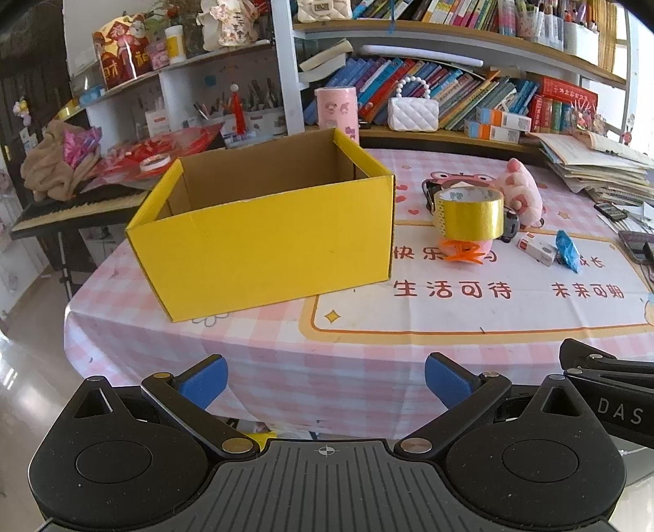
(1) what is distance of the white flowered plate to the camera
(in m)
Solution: Not found.
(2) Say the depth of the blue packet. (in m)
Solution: 0.310
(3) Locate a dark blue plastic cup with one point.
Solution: Not in the image.
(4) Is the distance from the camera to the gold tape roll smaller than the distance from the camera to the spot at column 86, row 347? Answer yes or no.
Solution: Yes.
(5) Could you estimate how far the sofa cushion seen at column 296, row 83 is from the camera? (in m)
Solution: Not in this picture.
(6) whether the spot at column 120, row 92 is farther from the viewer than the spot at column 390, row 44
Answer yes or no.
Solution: Yes.
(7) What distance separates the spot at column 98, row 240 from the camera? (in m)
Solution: 1.152
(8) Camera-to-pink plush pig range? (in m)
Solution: 0.370
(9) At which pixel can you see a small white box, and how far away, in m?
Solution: column 538, row 248, 0.334 m
